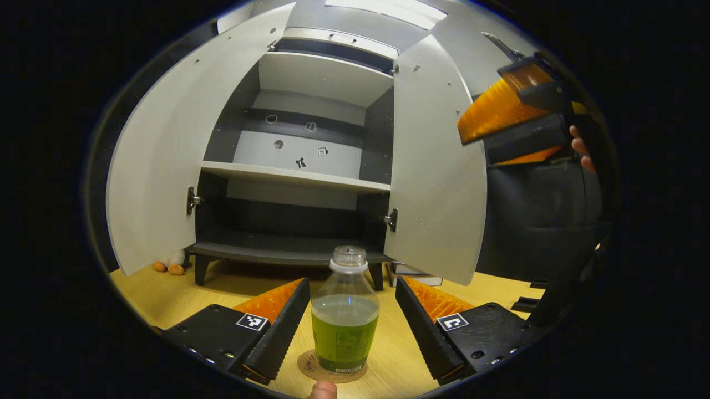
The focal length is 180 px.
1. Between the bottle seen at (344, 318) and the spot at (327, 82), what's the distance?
71.5 cm.
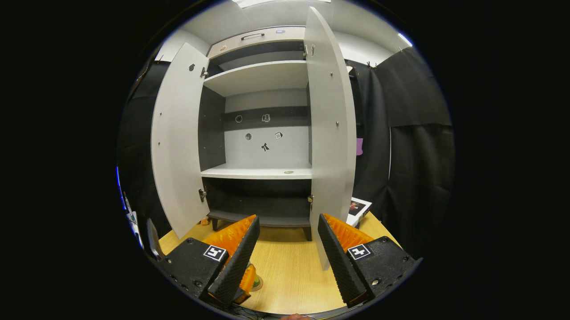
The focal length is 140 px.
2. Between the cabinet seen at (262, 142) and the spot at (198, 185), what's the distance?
40.8 cm.
